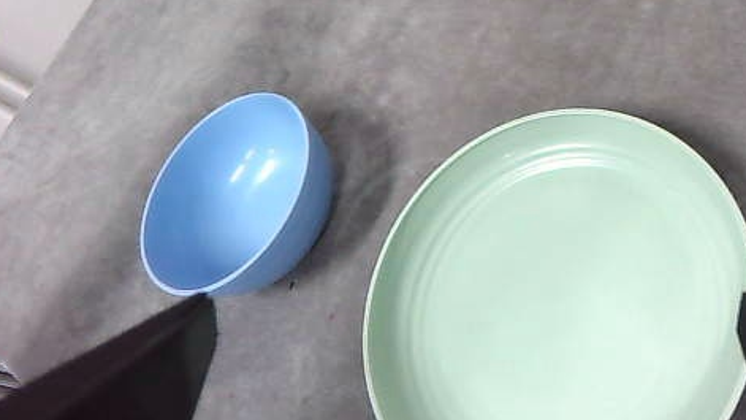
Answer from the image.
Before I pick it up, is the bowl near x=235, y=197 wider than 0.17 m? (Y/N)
N

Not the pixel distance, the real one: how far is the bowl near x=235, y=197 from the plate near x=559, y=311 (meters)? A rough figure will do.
0.26 m

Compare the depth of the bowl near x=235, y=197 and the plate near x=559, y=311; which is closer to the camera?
the plate

